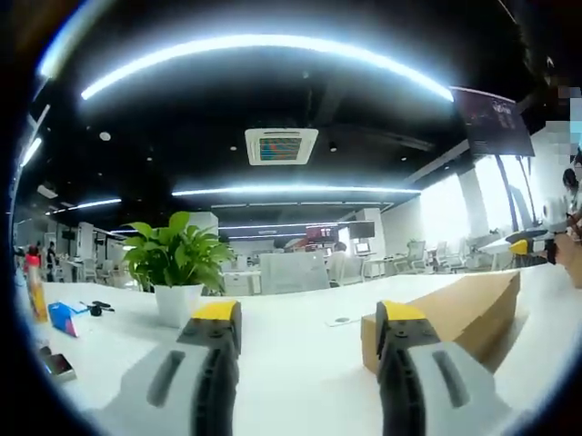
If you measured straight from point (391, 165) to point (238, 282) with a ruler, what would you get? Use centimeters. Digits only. 377
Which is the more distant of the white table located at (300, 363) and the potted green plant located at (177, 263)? potted green plant
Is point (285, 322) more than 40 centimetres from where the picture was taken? Yes
